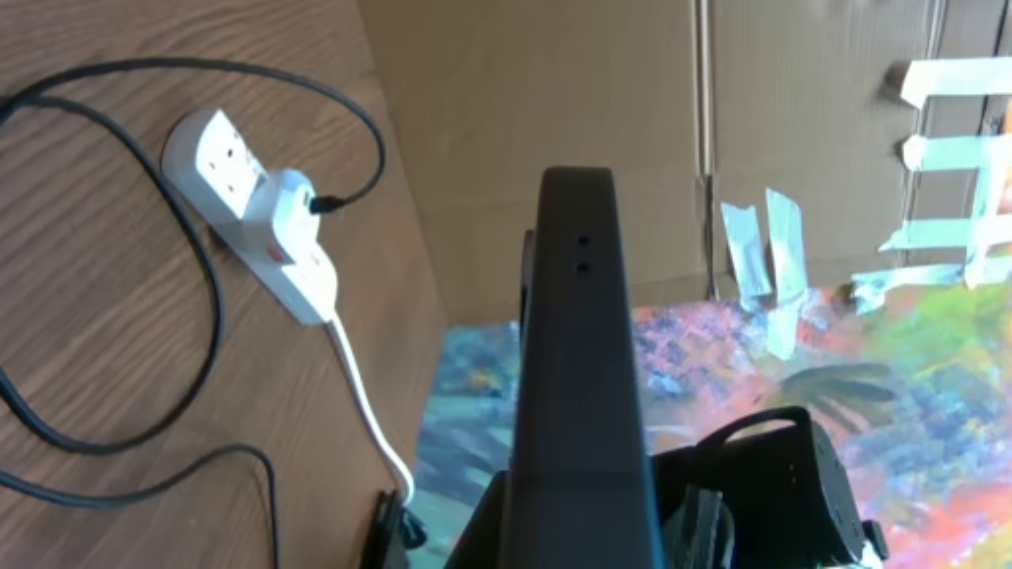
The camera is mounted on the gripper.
gripper opening for the socket at (247, 199) (metres):
0.07
